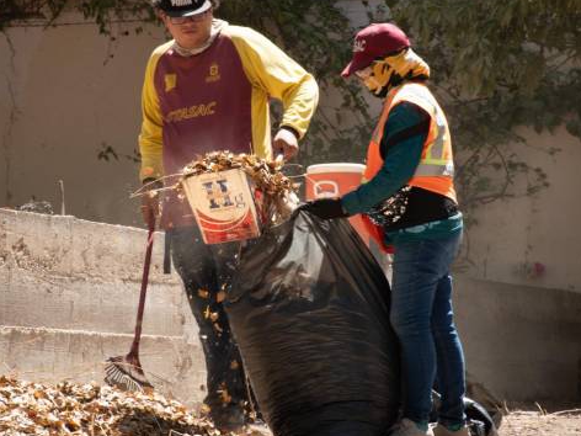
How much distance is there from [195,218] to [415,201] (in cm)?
114

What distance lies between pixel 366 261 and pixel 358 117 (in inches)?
420

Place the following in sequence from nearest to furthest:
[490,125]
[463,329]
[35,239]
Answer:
[35,239]
[463,329]
[490,125]

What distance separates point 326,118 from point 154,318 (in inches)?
304

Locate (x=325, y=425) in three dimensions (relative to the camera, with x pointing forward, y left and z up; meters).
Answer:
(9.22, -0.12, -0.72)

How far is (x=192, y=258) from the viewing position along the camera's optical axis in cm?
1042

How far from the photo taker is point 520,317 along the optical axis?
58.2 ft

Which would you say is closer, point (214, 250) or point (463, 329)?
point (214, 250)

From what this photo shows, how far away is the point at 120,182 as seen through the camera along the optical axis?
20.7m

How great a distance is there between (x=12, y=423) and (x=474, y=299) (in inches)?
304

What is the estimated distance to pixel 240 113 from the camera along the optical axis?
10357 mm

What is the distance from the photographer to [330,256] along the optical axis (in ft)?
30.5

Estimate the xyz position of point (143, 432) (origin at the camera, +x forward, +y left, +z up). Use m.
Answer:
(9.71, 0.54, -0.79)

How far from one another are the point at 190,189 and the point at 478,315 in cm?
764

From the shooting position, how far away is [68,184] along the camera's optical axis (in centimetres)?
2109

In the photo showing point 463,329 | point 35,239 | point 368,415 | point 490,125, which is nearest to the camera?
point 368,415

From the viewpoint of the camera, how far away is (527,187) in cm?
2039

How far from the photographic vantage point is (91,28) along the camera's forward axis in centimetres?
2101

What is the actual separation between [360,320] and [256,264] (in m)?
0.41

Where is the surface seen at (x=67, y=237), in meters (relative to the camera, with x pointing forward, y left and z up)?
(11.89, 1.00, -0.09)

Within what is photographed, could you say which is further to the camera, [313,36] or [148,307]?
[313,36]

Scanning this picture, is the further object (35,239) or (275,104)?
(275,104)

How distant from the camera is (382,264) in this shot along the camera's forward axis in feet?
42.8
